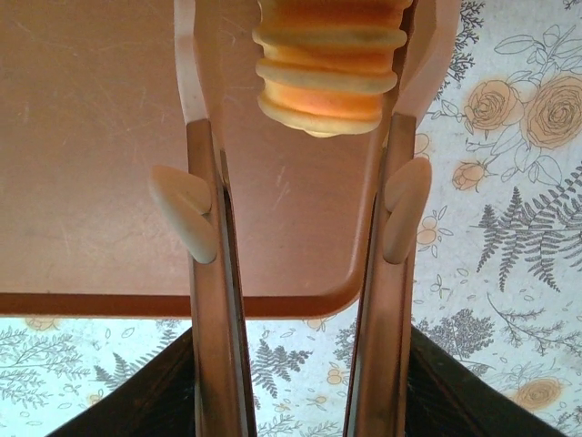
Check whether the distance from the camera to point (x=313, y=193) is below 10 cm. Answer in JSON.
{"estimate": false}
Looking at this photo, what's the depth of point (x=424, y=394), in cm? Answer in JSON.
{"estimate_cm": 7.2}
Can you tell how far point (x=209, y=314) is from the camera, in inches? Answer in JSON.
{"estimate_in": 3.0}
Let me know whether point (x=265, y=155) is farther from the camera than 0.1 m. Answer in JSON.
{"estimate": true}
